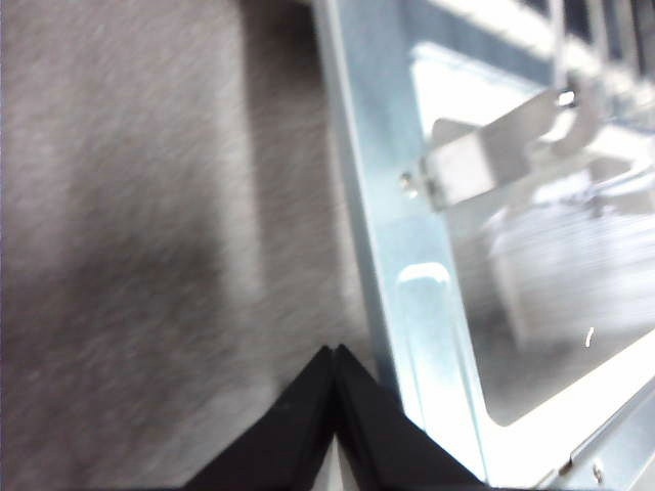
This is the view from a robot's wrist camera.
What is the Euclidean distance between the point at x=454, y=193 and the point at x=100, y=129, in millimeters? Approx. 101 mm.
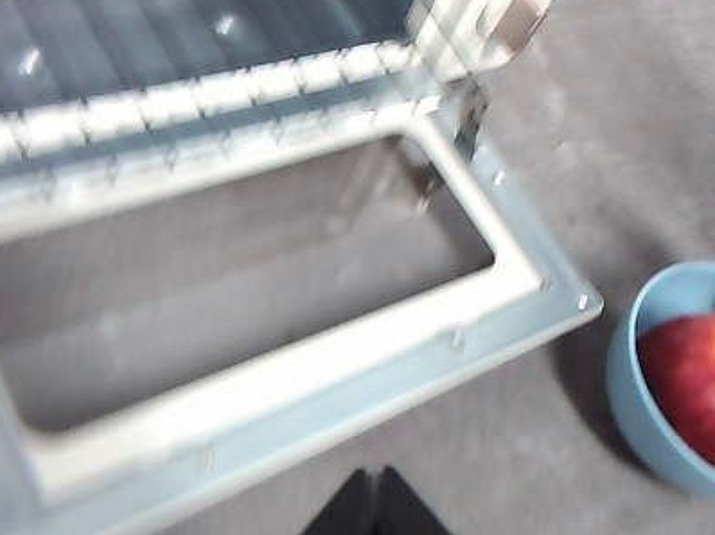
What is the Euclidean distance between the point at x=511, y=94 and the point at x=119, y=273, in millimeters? Approx. 280 mm.
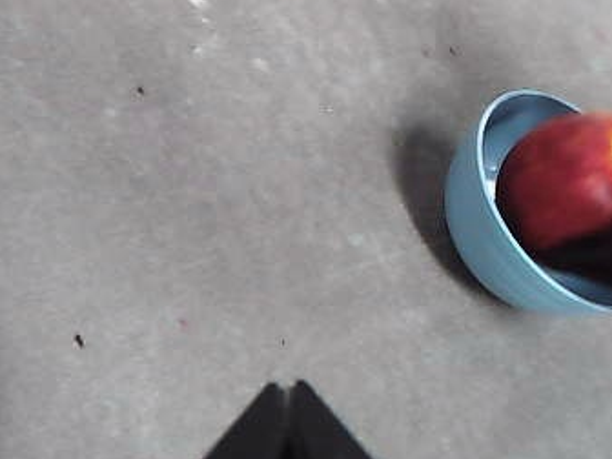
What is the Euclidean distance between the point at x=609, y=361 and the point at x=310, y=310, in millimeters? Approx. 193 mm.
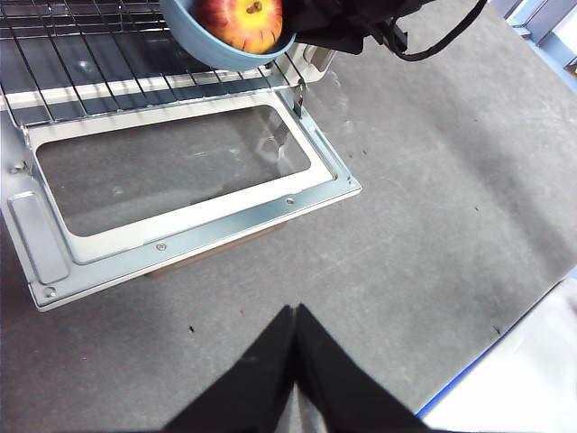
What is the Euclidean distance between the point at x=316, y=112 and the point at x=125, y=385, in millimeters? Approx. 376 mm.
